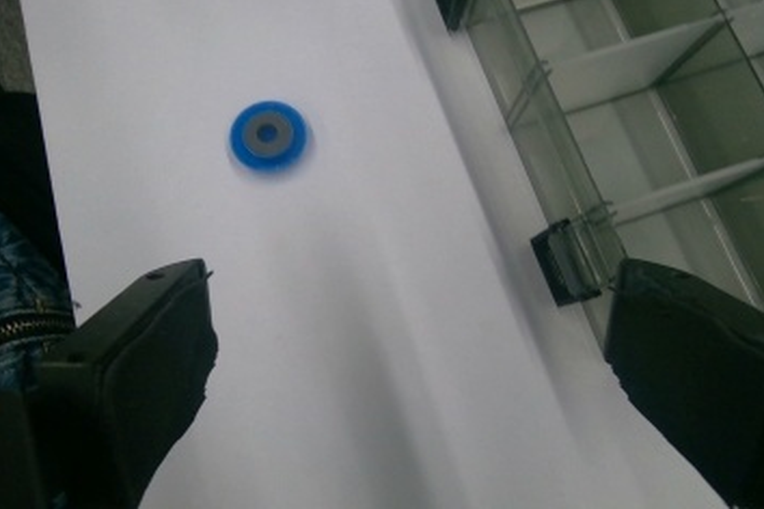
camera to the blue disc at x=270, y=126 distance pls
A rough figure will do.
It's 18 centimetres away.
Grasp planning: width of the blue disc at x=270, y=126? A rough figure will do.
About 3 centimetres.
